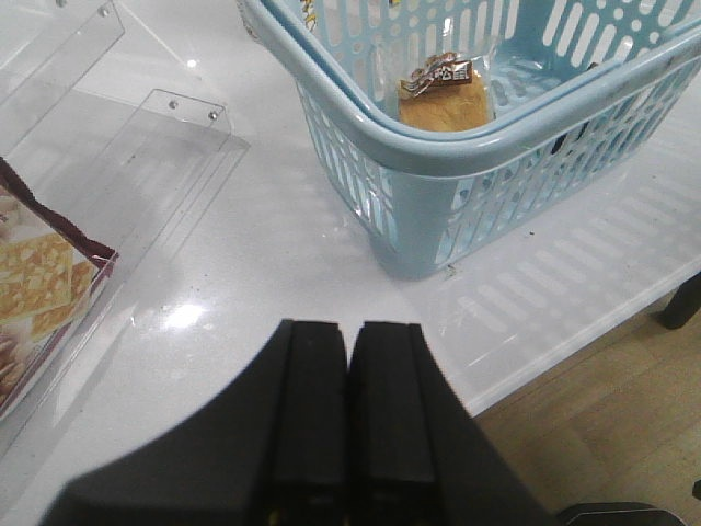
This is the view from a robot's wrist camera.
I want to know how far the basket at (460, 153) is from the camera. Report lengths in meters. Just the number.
0.254
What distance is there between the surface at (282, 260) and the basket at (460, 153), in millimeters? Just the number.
227
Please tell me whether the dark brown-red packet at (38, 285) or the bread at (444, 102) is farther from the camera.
bread
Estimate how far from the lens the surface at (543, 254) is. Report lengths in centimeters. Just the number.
43.3
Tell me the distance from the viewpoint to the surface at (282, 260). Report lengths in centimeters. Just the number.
44.5
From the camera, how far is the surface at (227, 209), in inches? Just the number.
18.8
